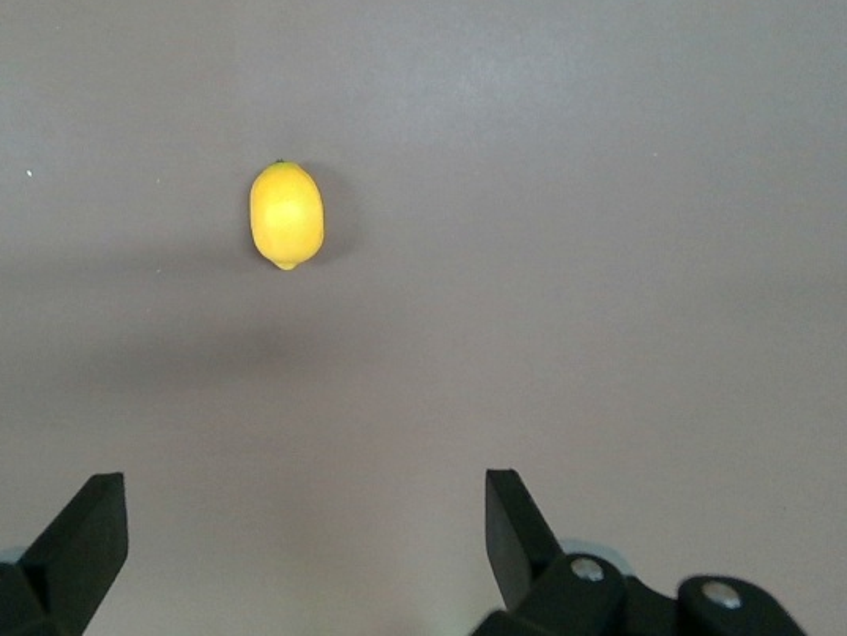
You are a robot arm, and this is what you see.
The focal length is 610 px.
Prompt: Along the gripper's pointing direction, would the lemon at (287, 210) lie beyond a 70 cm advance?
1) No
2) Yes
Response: 1) No

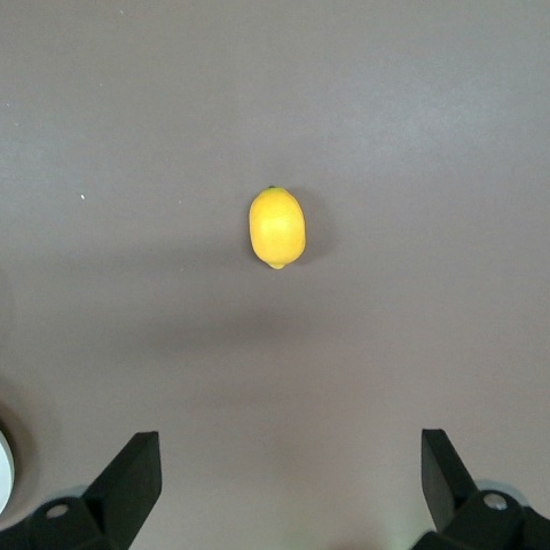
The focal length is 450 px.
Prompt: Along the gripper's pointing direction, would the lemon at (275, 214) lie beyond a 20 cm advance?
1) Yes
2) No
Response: 1) Yes

